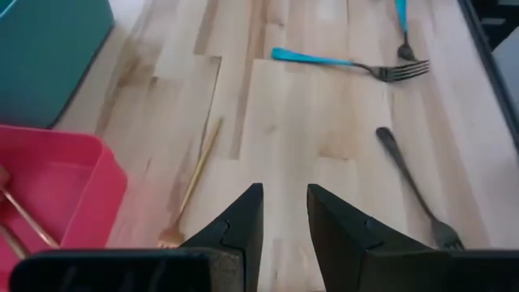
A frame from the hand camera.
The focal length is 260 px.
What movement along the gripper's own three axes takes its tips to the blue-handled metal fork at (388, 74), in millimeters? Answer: 157mm to the right, 30mm up, 266mm forward
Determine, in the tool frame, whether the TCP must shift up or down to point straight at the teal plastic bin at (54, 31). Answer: up
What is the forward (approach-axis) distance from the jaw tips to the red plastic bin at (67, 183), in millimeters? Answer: 153mm
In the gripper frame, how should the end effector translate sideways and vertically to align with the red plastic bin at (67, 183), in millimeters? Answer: 220mm to the left, 76mm down
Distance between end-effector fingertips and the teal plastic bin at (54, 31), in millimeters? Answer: 325mm
